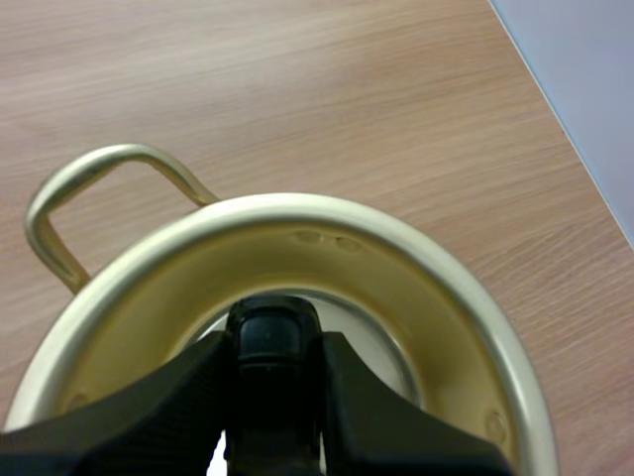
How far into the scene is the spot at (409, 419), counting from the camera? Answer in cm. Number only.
6.3

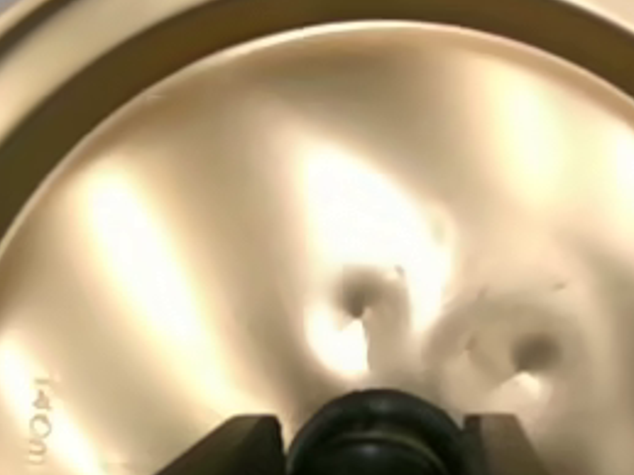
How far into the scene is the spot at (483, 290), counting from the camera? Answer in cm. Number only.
14.9

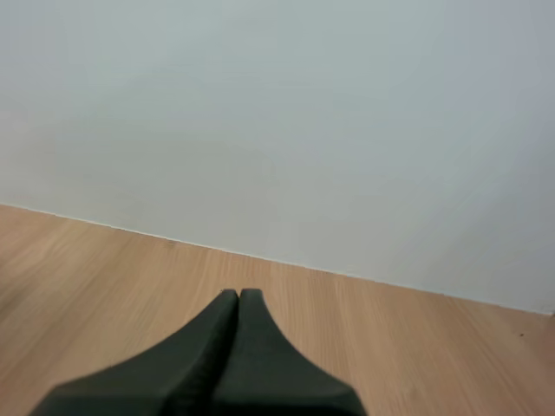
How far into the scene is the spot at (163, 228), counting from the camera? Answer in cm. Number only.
42.5

